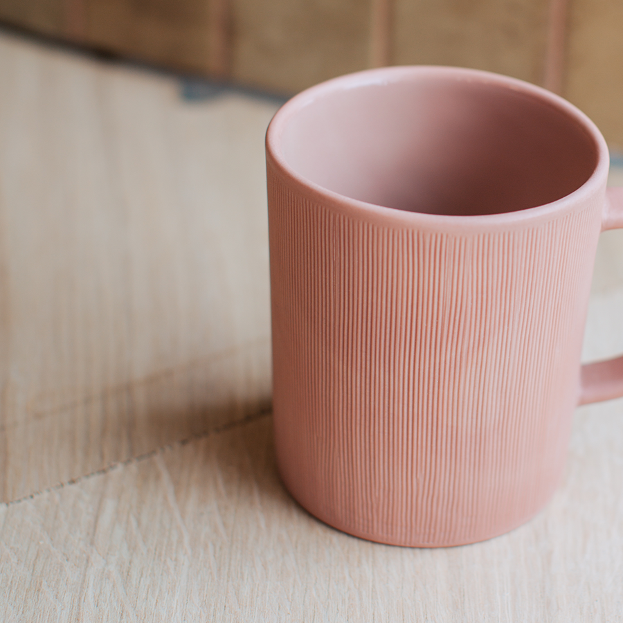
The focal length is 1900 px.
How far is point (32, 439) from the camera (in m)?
0.515
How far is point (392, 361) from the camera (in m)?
0.457
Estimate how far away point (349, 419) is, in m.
0.468
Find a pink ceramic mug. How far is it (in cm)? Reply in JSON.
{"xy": [445, 295], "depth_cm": 44.9}
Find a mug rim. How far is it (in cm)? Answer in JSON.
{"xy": [423, 215], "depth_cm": 44.2}
